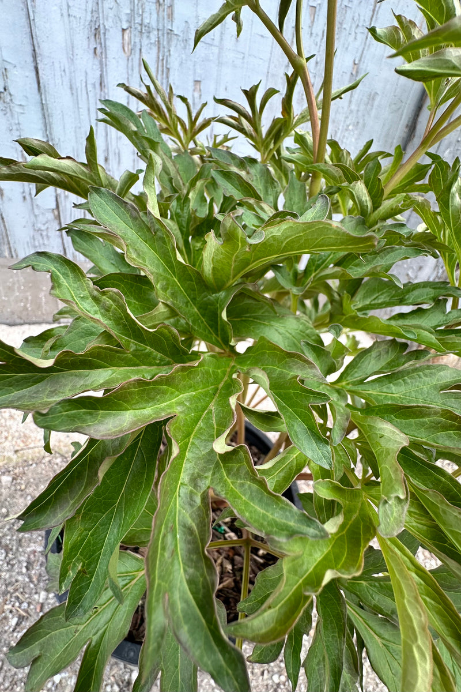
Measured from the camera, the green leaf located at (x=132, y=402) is 31 cm away.
